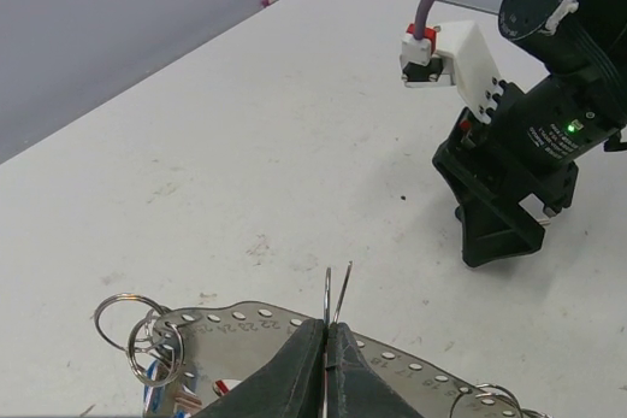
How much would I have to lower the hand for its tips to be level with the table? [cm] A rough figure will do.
~22 centimeters
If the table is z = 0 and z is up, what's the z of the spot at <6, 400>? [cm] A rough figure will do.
~0 centimeters
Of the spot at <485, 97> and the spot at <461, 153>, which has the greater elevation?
The spot at <485, 97>
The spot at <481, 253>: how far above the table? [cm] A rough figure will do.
~3 centimeters
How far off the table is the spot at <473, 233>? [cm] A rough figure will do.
~5 centimeters
